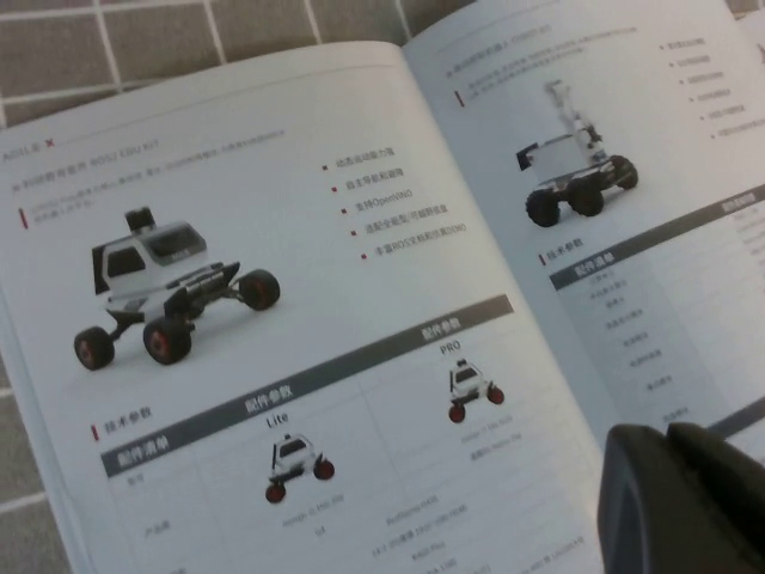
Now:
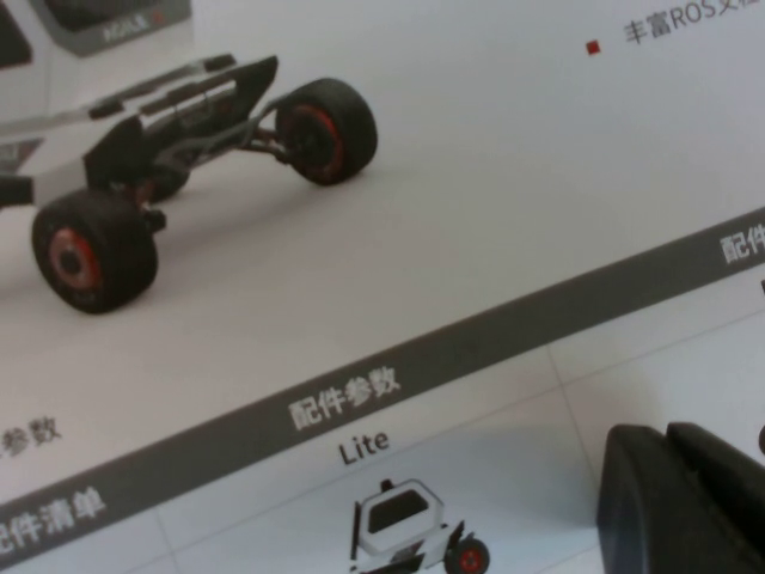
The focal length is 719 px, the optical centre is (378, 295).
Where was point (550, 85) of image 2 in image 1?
[340, 276]
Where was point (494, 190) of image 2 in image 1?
[319, 316]
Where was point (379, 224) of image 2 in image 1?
[273, 329]
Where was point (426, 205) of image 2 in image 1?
[292, 322]
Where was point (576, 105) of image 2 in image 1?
[350, 284]
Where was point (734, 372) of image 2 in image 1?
[416, 383]
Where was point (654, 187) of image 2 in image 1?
[382, 313]
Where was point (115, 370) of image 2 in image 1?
[168, 387]
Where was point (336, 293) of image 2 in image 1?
[256, 356]
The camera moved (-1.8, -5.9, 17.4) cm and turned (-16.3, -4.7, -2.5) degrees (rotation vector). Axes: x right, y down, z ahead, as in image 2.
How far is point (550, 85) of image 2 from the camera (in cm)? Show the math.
Match in image 1: (340, 276)
Lens distortion: small
Corrected for the turn = (340, 276) rotated by (16.3, 4.7, 2.5) degrees = (405, 64)
Shift in x = 405 - 550 = -145 px
Pixels from centre = 405 - 378 = 27 px
Depth = (focal length * move right - pixels from centre * move ahead) / shift = (719 * (-1.8) - 27 * 17.4) / (-145) = (-1294.2 - 469.8) / (-145) = -1764 / (-145) = 12.2 cm
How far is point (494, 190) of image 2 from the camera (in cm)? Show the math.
Match in image 1: (319, 316)
Lens distortion: small
Corrected for the turn = (319, 316) rotated by (16.3, 4.7, 2.5) degrees = (381, 106)
Shift in x = 381 - 494 = -113 px
Pixels from centre = 381 - 378 = 3 px
Depth = (focal length * move right - pixels from centre * move ahead) / shift = (719 * (-1.8) - 3 * 17.4) / (-113) = (-1294.2 - 52.2) / (-113) = -1346.4 / (-113) = 11.9 cm
